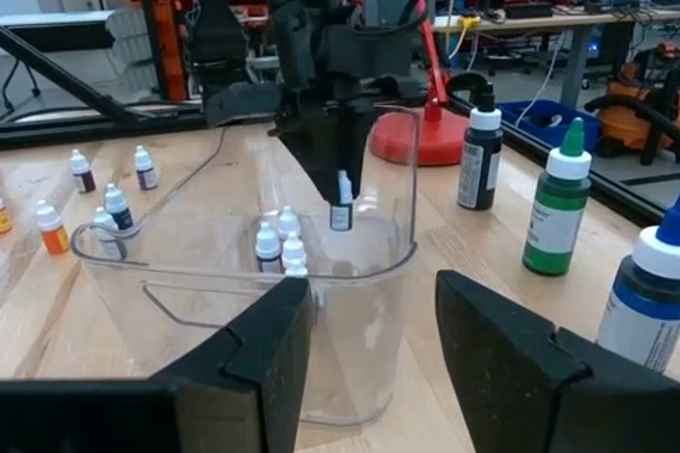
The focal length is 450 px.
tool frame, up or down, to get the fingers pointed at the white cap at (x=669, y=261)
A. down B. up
A.
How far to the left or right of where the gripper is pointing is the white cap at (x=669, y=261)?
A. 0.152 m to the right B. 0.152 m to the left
A.
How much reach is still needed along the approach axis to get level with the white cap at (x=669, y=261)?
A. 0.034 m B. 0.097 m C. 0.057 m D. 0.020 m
B.
